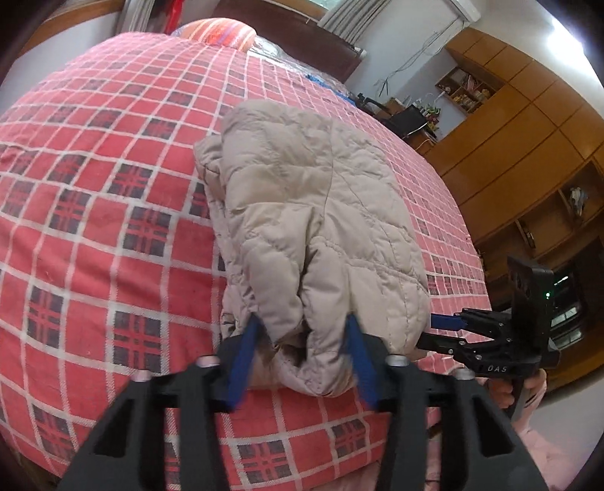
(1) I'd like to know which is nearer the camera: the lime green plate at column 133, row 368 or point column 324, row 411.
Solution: Not in this picture.
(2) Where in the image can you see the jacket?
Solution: column 321, row 227
